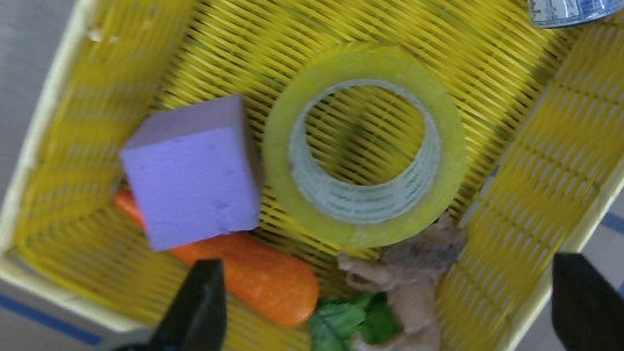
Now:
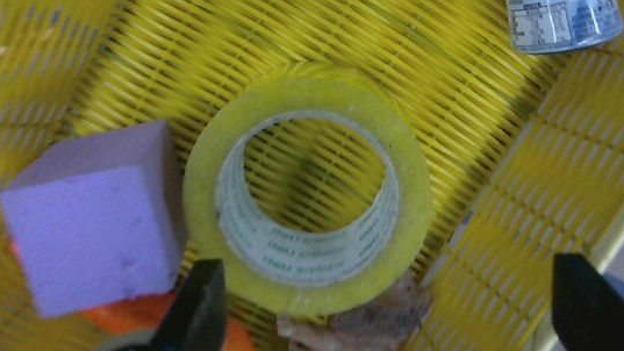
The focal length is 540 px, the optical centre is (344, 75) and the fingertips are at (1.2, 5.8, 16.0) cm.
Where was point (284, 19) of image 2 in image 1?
[336, 6]
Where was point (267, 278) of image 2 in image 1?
[332, 217]
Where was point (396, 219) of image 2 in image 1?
[437, 166]
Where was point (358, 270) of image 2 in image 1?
[406, 209]
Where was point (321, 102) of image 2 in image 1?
[374, 72]
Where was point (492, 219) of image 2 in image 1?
[516, 170]
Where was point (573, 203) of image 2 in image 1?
[585, 152]
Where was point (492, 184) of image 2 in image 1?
[516, 141]
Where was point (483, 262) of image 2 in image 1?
[510, 205]
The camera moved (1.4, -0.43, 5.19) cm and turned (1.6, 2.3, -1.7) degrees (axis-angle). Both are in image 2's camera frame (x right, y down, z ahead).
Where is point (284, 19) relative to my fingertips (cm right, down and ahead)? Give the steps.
Match in image 1: (336, 6)
Lens distortion: small
Corrected for the turn = (336, 6) rotated by (-1.6, -2.3, 1.7) degrees = (316, 21)
Shift in x = 316 - 284 = 32 px
Pixels from centre = 316 - 344 = -28 px
Depth = (focal length · move right - pixels from centre · move ahead) / shift = (540 · 1.4 - (-28) · 5.19) / 32 = (756 - (-145.32)) / 32 = 901.32 / 32 = 28.2 cm
Right of the camera = (x - centre x) · depth / focal length = (284 - 344) · 28.2 / 540 = -3.1 cm
Down from the camera = (y - centre y) · depth / focal length = (19 - 75) · 28.2 / 540 = -2.9 cm
From the fingertips = (right, down, depth) - fingertips = (-3.1, -2.9, 28.2) - (1.2, 5.8, 16.0) = (-4.3, -8.7, 12.2) cm
Between the fingers? no
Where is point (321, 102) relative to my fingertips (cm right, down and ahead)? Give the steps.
Match in image 1: (374, 72)
Lens distortion: small
Corrected for the turn = (374, 72) rotated by (-1.6, -2.3, 1.7) degrees = (352, 88)
Shift in x = 352 - 321 = 31 px
Pixels from centre = 352 - 344 = 8 px
Depth = (focal length · move right - pixels from centre · move ahead) / shift = (540 · 1.4 - 8 · 5.19) / 31 = (756 - 41.52) / 31 = 714.48 / 31 = 23.0 cm
Right of the camera = (x - centre x) · depth / focal length = (321 - 344) · 23.0 / 540 = -1.0 cm
Down from the camera = (y - centre y) · depth / focal length = (102 - 75) · 23.0 / 540 = 1.1 cm
From the fingertips = (right, down, depth) - fingertips = (-1.0, 1.1, 23.0) - (1.2, 5.8, 16.0) = (-2.2, -4.7, 7.0) cm
Between the fingers? no
